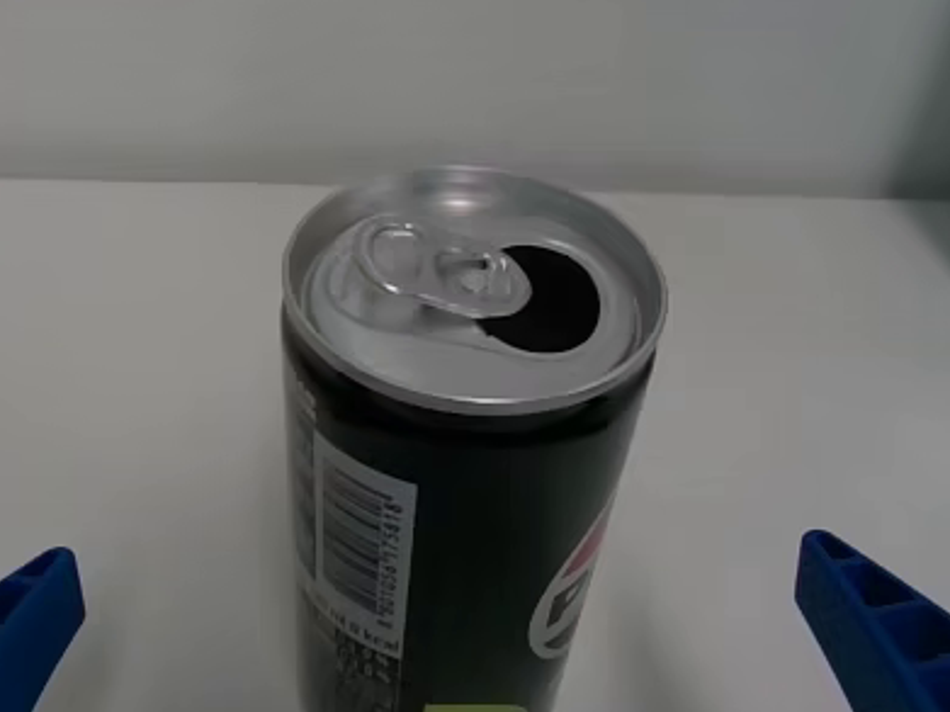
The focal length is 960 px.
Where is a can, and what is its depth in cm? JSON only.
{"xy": [467, 489], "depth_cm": 11.8}
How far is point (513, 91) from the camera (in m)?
0.330
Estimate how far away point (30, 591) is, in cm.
13.3
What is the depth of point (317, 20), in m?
0.311
